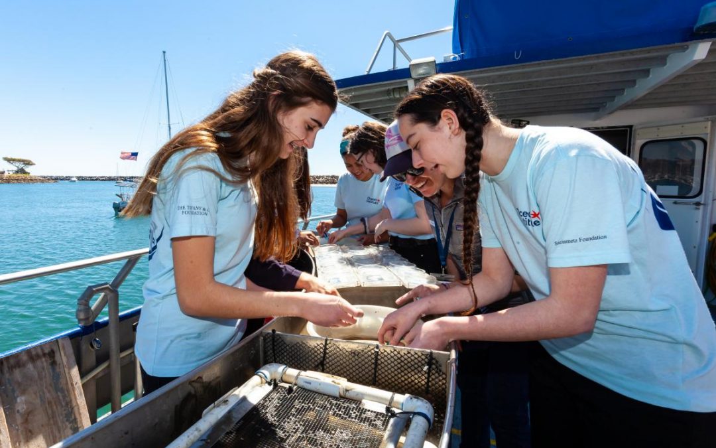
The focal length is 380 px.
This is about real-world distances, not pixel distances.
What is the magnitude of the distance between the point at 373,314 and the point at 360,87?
14.2 ft

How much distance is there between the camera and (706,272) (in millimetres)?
5738

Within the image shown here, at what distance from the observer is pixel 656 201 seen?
1.32 meters

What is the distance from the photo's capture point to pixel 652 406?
1256 millimetres

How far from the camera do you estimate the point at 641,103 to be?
555cm

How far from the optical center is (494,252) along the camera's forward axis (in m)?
1.71

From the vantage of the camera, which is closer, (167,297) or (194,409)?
(194,409)

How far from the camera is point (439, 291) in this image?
176cm

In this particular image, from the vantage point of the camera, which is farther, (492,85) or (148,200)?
(492,85)

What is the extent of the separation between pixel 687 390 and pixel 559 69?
405cm

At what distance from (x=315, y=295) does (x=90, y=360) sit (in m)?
2.34

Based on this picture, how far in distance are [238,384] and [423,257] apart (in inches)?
94.7

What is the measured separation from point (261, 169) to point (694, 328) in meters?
1.56

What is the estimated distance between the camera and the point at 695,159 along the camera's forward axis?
539cm

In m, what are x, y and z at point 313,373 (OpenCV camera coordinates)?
(-0.13, 0.45, 1.14)

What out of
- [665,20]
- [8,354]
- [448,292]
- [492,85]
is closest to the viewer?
[448,292]

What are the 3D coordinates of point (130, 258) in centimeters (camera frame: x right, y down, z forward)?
(-158, 24, 262)

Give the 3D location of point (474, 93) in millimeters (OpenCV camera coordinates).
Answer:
(451, -506, 1462)

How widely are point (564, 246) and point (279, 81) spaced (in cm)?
116

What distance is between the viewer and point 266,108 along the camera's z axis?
1452mm

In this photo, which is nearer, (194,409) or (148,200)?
(194,409)

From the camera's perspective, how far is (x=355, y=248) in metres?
3.27

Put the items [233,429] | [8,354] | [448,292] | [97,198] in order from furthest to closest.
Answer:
[97,198], [8,354], [448,292], [233,429]
